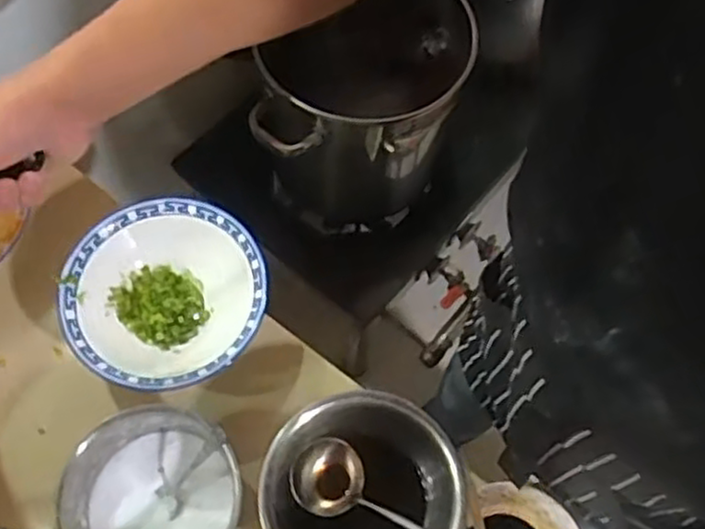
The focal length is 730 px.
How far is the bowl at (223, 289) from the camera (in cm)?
72.4
